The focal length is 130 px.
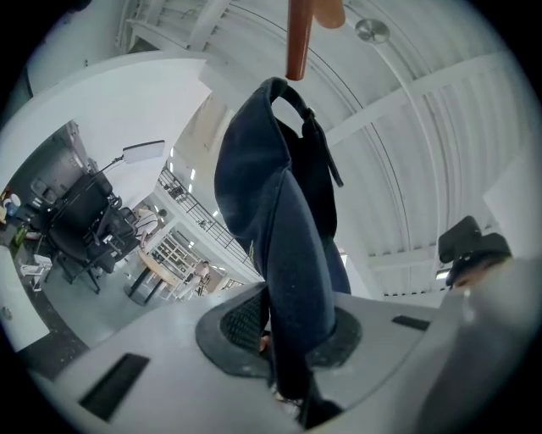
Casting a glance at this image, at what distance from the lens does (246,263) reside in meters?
6.34

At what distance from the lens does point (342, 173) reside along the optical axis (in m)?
1.29

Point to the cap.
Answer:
[279,212]
